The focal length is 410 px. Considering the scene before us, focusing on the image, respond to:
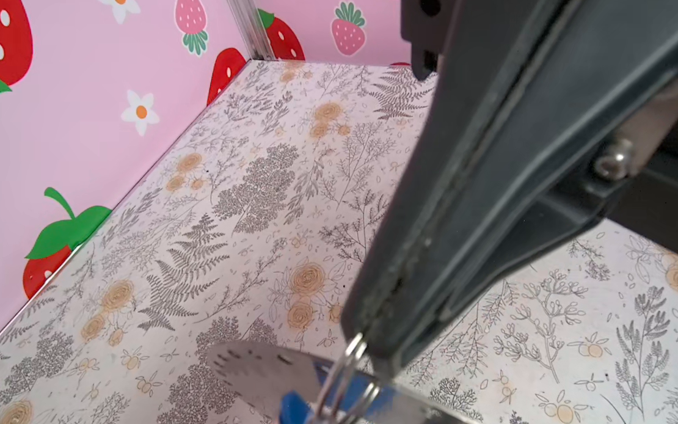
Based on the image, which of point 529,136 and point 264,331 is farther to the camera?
point 264,331

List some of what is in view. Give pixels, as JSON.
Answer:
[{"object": "small split ring", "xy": [349, 372]}]

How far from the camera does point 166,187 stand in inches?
23.95

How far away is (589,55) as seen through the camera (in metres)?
0.060

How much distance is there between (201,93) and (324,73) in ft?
0.743

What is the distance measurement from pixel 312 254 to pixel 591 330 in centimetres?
28.0

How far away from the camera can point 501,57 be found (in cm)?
6.5

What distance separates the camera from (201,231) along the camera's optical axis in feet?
1.747

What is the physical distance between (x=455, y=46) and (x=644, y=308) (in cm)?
37.4

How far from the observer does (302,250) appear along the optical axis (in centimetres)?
47.0

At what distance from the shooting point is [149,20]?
2.136ft

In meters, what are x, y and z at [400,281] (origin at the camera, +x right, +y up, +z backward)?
(0.009, -0.010, -0.061)

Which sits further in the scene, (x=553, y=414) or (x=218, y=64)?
(x=218, y=64)

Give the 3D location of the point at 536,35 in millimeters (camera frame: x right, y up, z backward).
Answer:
(31, 26, -65)

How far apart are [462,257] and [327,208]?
44.3cm

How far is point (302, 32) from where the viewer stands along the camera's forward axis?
78.9cm

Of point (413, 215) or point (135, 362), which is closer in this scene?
point (413, 215)

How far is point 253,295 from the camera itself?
44.7 cm
